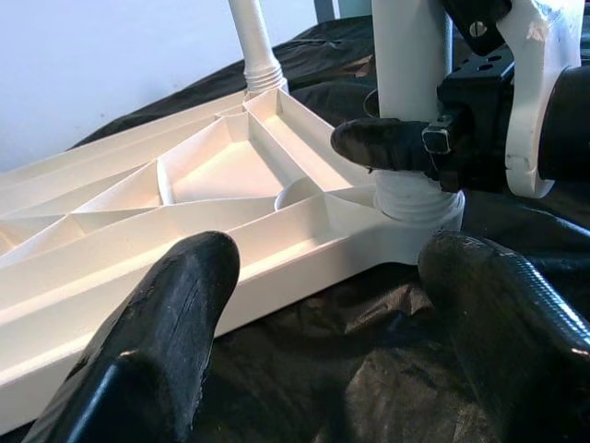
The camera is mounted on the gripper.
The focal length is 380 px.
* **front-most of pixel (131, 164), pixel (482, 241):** pixel (482, 241)
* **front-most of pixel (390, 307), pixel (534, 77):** pixel (534, 77)
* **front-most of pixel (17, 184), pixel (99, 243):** pixel (99, 243)
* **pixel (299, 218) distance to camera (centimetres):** 23.5
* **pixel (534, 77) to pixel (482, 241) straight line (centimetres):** 9.2
